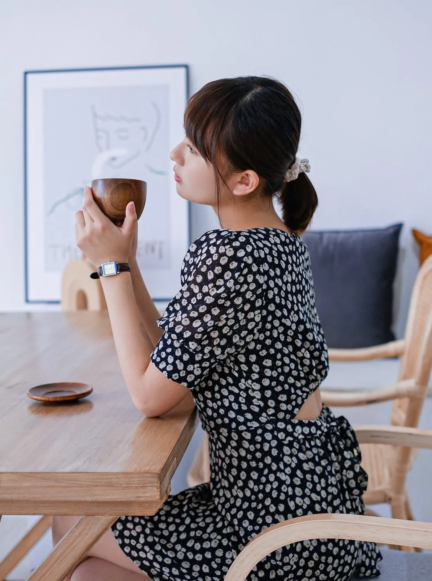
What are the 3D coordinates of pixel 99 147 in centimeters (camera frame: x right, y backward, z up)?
(-58, -319, 71)

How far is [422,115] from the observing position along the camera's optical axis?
118 inches

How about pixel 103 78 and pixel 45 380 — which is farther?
pixel 103 78

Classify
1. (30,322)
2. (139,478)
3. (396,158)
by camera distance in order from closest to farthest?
1. (139,478)
2. (30,322)
3. (396,158)

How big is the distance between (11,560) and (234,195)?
4.42 ft

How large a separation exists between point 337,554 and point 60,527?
51cm

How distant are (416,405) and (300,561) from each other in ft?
2.56

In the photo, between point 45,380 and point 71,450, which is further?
point 45,380

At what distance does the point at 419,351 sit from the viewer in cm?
156

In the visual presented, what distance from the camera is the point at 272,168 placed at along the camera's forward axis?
3.34 feet

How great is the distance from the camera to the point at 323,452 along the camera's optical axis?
0.99 meters

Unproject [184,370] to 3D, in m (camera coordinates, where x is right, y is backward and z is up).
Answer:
(-0.04, -0.88, -0.11)

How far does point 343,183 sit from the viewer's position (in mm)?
3066

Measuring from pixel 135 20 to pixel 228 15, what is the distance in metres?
0.45

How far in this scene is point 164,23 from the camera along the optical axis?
3088mm

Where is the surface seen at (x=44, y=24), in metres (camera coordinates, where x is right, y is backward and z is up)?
(-0.84, -3.17, 1.30)

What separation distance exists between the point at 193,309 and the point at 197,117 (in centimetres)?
31

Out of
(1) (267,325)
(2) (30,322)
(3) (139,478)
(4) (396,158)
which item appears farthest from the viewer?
(4) (396,158)

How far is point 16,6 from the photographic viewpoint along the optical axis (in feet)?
10.4

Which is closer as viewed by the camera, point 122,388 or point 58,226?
point 122,388

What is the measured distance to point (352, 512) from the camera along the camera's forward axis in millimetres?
1011

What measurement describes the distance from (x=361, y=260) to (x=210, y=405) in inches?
79.0

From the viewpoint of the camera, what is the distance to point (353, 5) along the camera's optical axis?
2.98 meters
